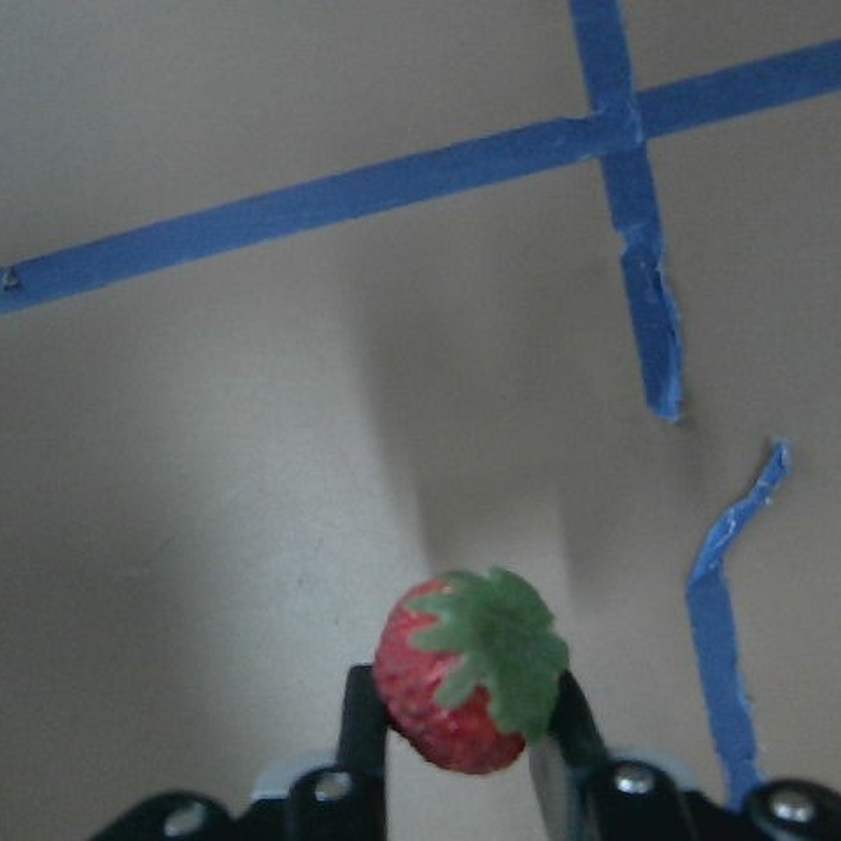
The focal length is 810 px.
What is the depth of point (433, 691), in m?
0.130
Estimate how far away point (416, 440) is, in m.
0.183
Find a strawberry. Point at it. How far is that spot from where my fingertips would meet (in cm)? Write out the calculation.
Where the fingertips would meet: at (458, 716), depth ~ 16.0 cm
Strawberry: at (470, 656), depth ~ 13.1 cm
Ahead = object depth - fingertip depth = 13.1 - 16.0 = -2.9 cm
Right of the fingertips ~ 0.0 cm
Down from the fingertips ~ -2.0 cm
Straight-line distance = sqrt(ahead**2 + right**2 + down**2) = sqrt((-2.9)**2 + 0.0**2 + (-2.0)**2) = 3.5 cm
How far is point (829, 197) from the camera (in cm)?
16.7
